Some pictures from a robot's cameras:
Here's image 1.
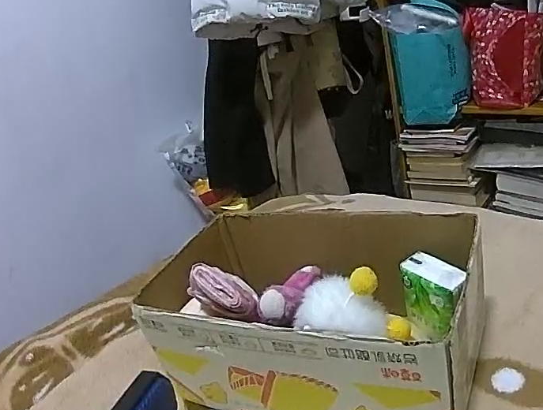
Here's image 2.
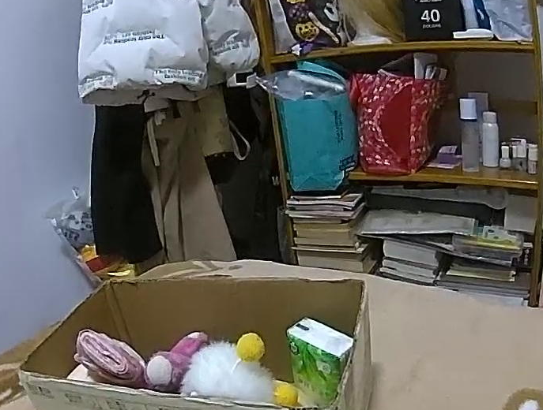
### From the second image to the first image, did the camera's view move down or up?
Down

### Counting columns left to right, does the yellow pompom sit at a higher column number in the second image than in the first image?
No

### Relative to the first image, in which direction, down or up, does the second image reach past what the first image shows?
Up

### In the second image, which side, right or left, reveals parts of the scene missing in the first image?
Right

